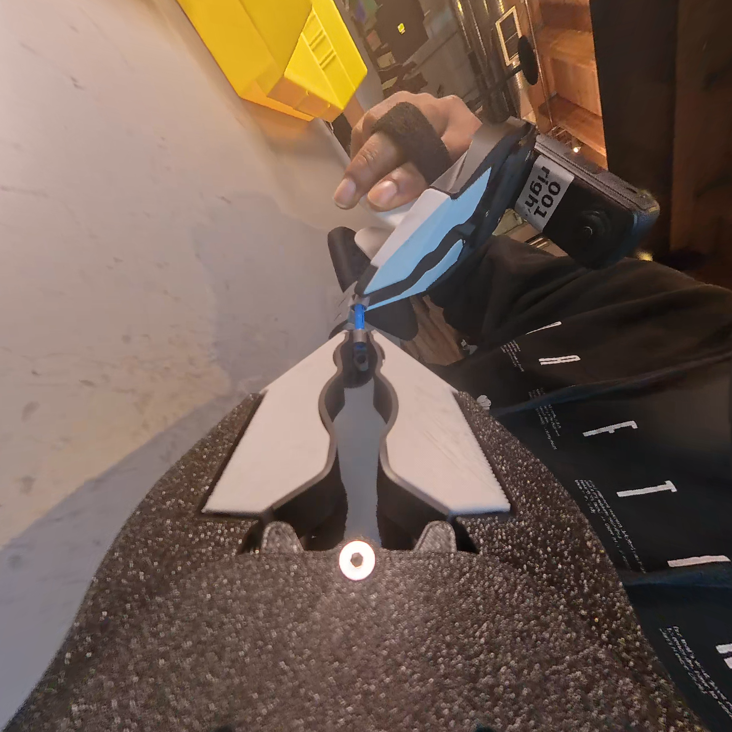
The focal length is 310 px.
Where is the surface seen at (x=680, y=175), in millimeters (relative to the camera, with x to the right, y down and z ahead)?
(3297, -1998, 3222)

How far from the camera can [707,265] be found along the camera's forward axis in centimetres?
379.2

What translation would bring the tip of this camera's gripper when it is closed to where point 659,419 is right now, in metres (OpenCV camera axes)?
(0.220, 0.054, 0.078)

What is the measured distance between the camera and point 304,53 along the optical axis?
41.3cm

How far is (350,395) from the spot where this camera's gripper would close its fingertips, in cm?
11.7

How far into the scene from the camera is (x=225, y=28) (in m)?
0.273

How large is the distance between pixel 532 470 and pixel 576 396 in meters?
0.232

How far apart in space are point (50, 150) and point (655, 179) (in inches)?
201.29

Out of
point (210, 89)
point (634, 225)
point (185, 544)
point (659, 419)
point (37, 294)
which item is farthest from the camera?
point (210, 89)

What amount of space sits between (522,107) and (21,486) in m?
6.799

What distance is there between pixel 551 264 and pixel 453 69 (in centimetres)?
602.7

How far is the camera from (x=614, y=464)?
0.740 feet

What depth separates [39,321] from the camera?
109 millimetres

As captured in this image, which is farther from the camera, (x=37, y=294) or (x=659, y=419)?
(x=659, y=419)

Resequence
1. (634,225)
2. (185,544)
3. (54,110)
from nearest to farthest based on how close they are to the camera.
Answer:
(185,544) < (54,110) < (634,225)

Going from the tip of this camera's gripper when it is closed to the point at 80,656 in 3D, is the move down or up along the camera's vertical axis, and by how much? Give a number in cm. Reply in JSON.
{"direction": "down", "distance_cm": 5.7}

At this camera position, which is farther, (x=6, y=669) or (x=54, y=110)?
(x=54, y=110)

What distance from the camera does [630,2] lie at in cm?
262.0

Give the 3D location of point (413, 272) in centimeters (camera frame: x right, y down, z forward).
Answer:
(2.7, -5.4, 17.6)

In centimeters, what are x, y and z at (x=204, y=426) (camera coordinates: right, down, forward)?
(-7.6, 2.8, 14.5)

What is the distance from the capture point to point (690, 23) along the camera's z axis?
2462 mm

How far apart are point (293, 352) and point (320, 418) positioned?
0.142 m

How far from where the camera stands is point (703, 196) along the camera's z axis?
11.153 ft

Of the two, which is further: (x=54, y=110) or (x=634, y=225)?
(x=634, y=225)

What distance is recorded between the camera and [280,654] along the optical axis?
0.042 metres

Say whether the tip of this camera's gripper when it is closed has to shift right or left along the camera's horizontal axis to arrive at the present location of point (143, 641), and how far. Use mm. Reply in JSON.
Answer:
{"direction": "left", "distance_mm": 31}

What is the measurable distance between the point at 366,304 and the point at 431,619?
0.433 feet
